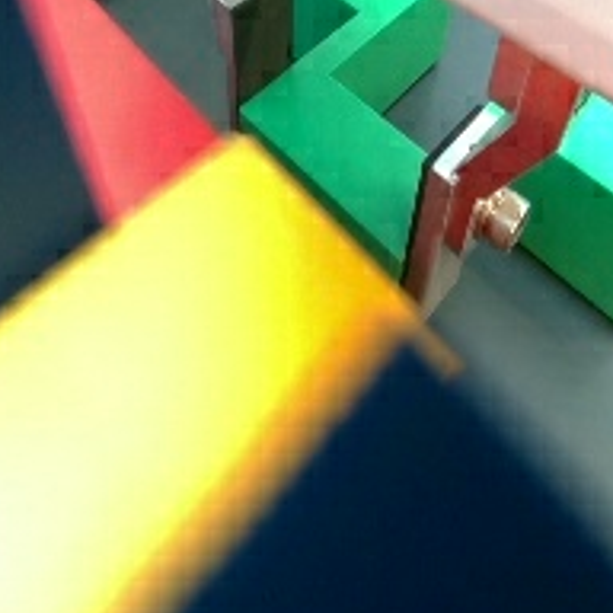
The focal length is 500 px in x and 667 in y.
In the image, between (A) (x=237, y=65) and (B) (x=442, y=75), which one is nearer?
(A) (x=237, y=65)

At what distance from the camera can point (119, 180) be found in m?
0.100

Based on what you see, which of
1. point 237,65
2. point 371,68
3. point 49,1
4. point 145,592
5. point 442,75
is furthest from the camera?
point 442,75

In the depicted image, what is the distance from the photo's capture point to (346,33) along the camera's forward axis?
0.177m

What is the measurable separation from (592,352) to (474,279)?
0.037m

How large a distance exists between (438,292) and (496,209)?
0.087 ft

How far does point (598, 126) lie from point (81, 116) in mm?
152

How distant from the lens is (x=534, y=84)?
0.095m

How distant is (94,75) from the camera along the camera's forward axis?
11.5cm

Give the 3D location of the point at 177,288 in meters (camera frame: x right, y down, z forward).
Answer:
(-0.014, -0.001, 0.054)

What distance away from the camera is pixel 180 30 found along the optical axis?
217 mm

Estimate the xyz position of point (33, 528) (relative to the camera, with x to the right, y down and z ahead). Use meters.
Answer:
(-0.024, 0.014, 0.043)

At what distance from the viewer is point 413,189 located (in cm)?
14.3

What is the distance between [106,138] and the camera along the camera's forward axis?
106 millimetres

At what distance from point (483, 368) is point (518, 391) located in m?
0.010

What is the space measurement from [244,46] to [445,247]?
78 mm

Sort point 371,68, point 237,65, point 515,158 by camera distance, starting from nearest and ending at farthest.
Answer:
point 515,158 < point 237,65 < point 371,68

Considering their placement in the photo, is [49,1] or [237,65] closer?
[49,1]

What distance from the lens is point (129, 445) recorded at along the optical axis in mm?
46

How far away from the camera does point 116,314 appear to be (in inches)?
2.08

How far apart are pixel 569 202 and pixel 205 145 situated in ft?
0.382

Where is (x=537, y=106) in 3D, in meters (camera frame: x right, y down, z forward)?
(0.045, -0.029, 0.097)

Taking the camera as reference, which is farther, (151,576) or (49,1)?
(49,1)
